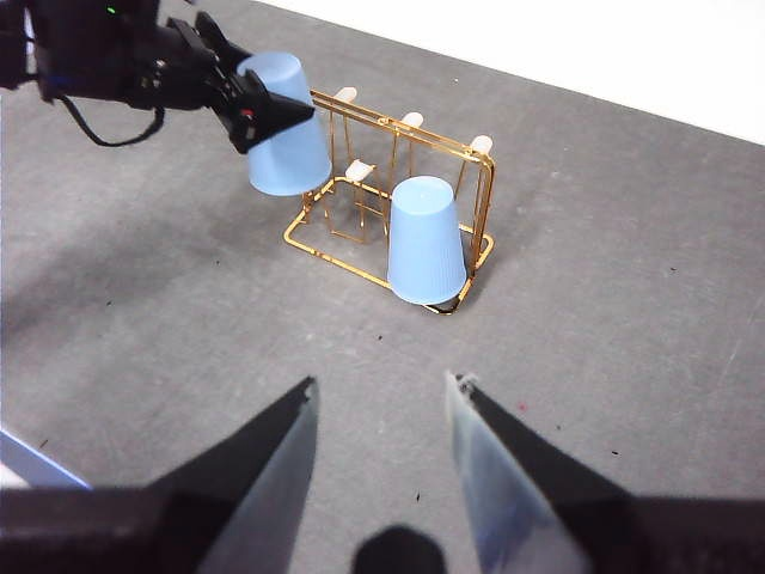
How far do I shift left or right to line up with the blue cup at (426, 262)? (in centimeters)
For the blue cup at (426, 262): 3.2 cm right.

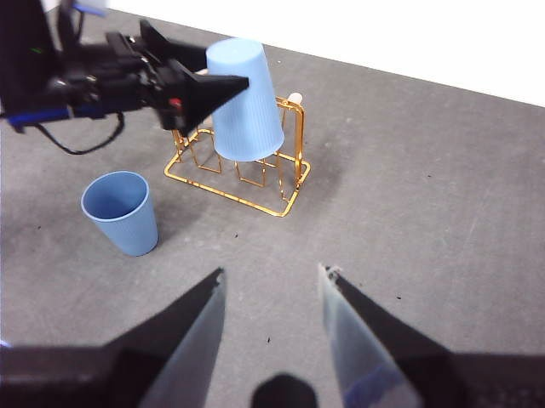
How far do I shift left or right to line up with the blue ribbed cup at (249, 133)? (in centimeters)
For the blue ribbed cup at (249, 133): 3.4 cm left.

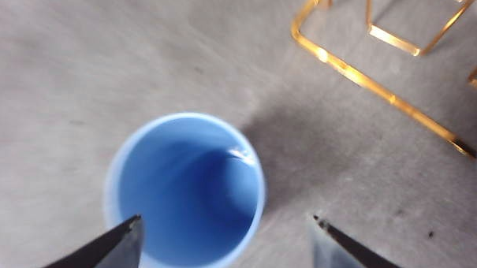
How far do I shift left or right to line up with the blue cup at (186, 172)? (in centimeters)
For the blue cup at (186, 172): 3.4 cm left.

